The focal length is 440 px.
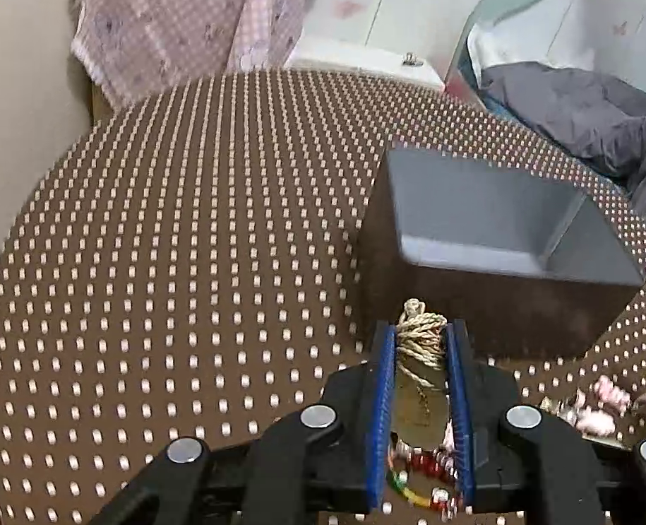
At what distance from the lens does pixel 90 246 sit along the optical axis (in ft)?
0.746

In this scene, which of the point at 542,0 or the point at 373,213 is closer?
the point at 373,213

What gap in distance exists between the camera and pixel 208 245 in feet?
0.807

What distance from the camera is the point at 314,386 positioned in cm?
19.6

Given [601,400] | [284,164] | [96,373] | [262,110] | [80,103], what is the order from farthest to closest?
[80,103] > [262,110] > [284,164] > [601,400] > [96,373]

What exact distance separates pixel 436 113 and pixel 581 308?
0.307 meters

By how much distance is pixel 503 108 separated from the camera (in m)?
1.264

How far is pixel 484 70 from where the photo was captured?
133.7 cm

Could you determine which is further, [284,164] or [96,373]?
[284,164]

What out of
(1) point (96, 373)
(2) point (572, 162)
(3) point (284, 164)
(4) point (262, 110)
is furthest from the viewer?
(2) point (572, 162)

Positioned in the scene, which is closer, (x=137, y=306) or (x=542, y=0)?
(x=137, y=306)

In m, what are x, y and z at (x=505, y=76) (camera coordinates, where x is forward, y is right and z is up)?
(1.287, 0.599, 0.630)

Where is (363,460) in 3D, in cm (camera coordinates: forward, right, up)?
(6.7, 0.5, -3.3)

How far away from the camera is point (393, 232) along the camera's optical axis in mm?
188

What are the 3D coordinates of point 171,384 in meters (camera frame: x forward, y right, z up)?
(0.185, -0.070, -0.055)

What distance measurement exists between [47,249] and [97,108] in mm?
993

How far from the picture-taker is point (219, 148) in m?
0.319

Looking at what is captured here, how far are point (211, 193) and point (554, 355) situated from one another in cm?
23.4

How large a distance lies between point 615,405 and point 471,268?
13.6 cm

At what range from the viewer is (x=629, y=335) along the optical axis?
24.4 cm

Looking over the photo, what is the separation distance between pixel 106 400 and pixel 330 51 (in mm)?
1493

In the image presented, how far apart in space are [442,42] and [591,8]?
69.8cm

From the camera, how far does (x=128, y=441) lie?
15.9cm
